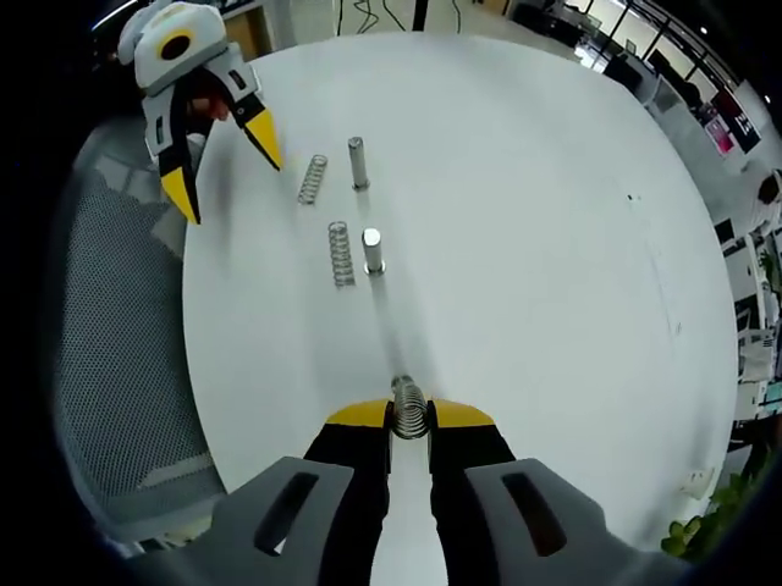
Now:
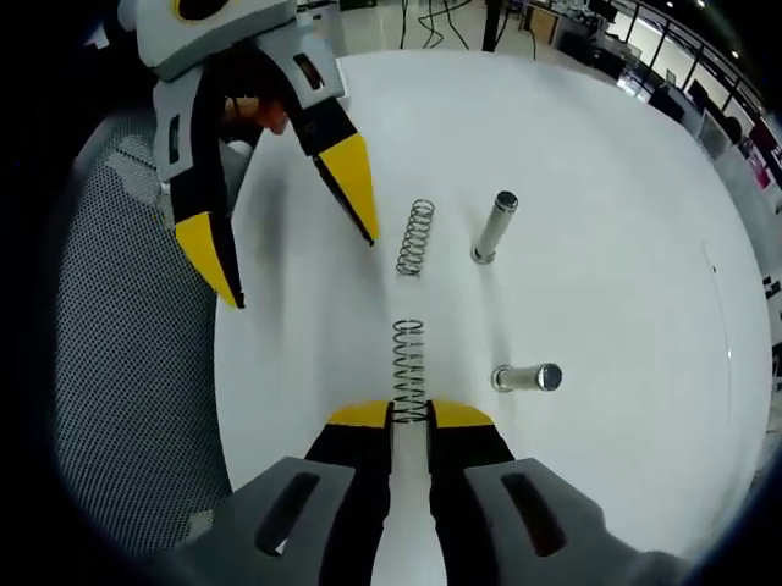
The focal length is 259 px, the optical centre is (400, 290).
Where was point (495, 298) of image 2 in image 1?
[369, 210]
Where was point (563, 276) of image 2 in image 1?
[430, 191]
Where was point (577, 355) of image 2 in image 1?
[443, 247]
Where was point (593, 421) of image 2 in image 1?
[468, 303]
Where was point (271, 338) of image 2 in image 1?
[220, 259]
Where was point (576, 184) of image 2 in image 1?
[458, 126]
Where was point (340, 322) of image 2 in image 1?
[263, 239]
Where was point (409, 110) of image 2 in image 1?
[324, 89]
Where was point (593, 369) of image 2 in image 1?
[461, 259]
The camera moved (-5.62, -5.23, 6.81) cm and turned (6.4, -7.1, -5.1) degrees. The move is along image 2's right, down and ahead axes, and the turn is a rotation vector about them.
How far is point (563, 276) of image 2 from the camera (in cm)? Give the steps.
Match in image 1: (430, 191)
Lens distortion: too large to triangulate
Depth: about 16.3 cm
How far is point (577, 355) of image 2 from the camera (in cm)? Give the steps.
Match in image 1: (443, 247)
Lens distortion: too large to triangulate
Depth: about 14.3 cm
